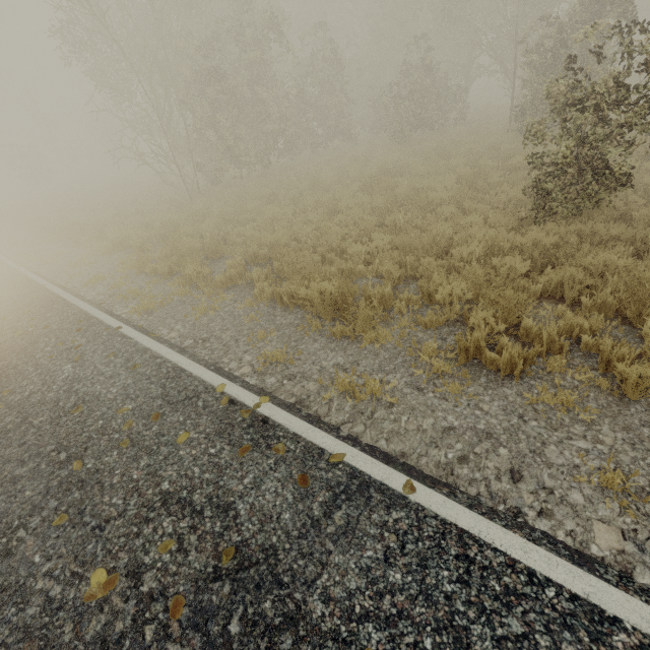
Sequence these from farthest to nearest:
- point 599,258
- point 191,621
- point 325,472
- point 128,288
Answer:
point 128,288 → point 599,258 → point 325,472 → point 191,621

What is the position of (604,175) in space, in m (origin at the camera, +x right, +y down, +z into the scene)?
(4.43, -2.37, 5.14)

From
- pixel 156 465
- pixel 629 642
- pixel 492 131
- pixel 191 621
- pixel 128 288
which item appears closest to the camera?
pixel 629 642

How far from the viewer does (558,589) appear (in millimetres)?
2045

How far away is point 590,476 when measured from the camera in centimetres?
270

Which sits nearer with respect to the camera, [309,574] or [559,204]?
[309,574]

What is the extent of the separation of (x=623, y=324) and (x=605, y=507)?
8.78ft

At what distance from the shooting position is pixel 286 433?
134 inches

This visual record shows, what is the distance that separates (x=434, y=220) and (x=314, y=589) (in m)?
7.66

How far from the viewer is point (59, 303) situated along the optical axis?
24.7 ft

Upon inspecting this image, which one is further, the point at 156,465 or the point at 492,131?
the point at 492,131

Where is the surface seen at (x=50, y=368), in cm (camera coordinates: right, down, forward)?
(-436, 68, 516)

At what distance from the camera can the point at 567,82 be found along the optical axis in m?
5.47

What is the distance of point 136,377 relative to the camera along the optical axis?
4609 millimetres

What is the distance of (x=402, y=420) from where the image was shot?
11.3ft

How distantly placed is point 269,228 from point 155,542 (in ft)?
27.5

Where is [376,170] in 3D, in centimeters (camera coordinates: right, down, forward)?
(208, -628, 1318)

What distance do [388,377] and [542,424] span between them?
1.62m

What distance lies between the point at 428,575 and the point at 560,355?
2708 mm

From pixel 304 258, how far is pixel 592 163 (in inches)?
200

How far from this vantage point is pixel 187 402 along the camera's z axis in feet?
13.1

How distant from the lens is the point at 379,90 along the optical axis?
2366 centimetres

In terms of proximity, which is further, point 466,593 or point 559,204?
point 559,204
